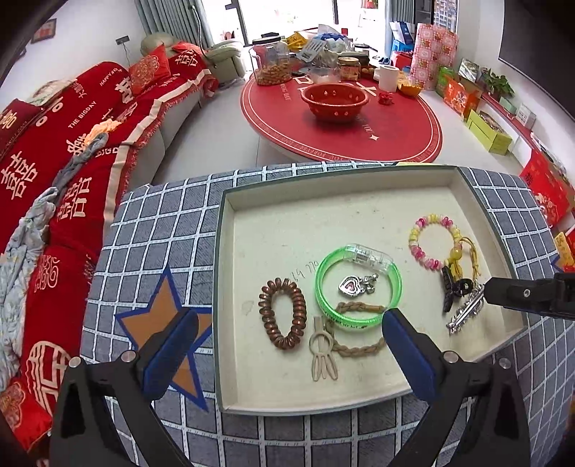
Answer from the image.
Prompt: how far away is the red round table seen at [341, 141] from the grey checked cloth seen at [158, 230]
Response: About 0.433 m

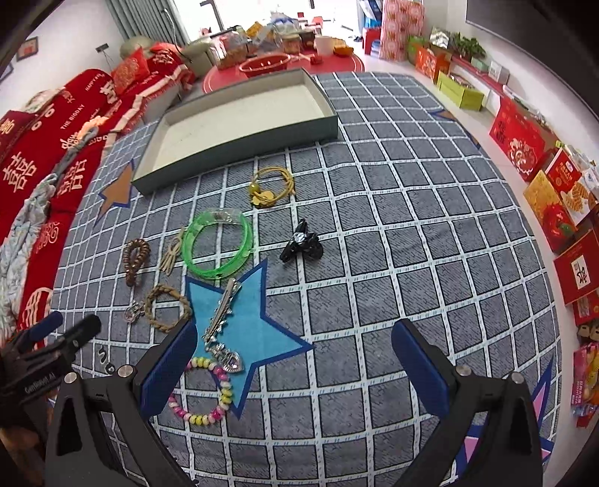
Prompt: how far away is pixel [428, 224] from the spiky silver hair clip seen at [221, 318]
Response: About 0.211 m

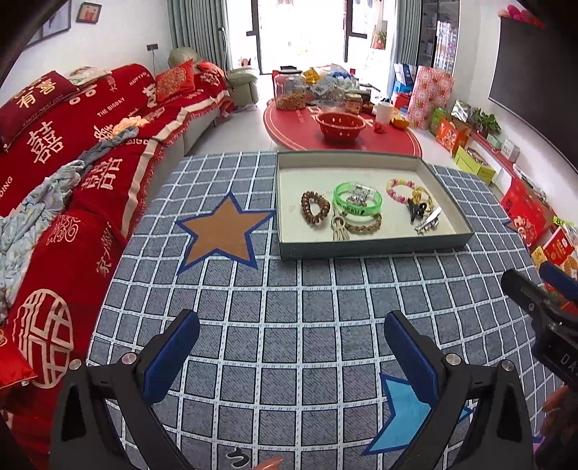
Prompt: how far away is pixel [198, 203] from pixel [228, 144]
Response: About 1.569 m

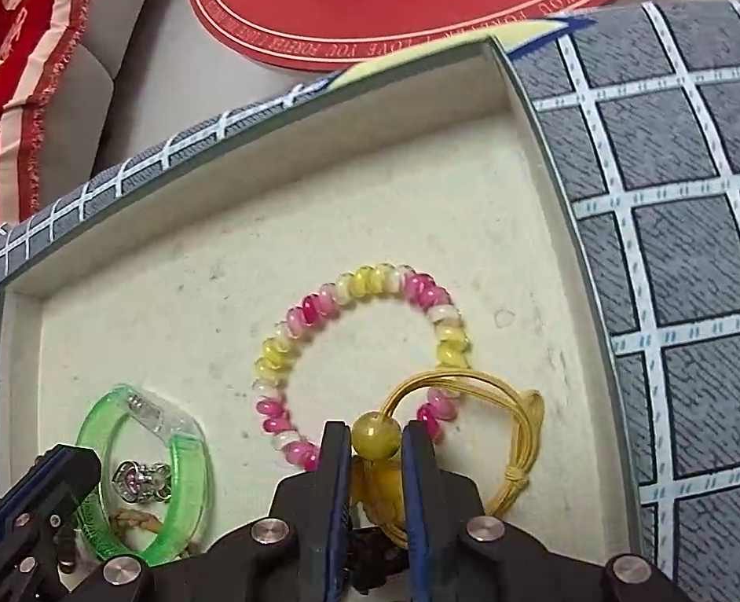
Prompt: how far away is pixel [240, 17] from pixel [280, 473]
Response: About 0.483 m

